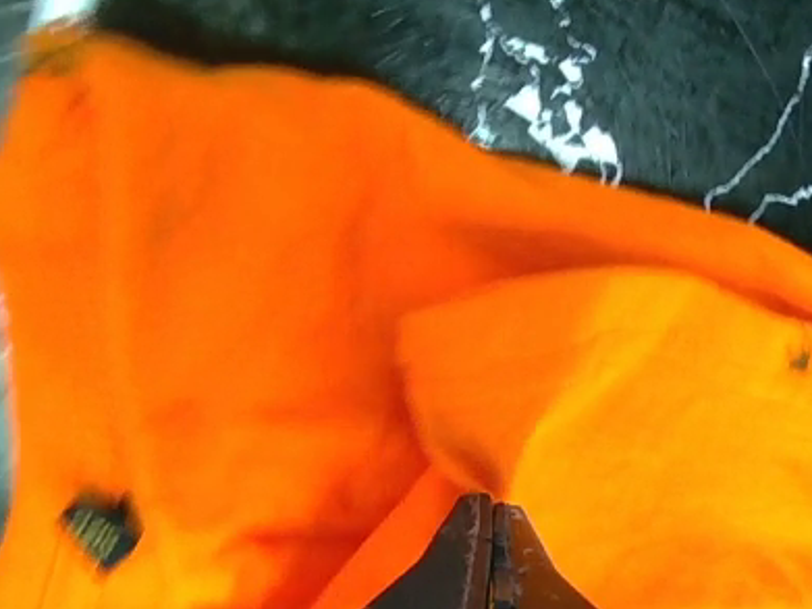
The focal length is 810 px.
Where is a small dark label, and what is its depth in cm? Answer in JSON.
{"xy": [109, 533], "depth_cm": 16.4}
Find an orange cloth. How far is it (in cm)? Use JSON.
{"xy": [306, 316], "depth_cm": 15.2}
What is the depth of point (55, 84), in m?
0.134
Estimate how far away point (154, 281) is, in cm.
13.9
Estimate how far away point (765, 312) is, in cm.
17.7
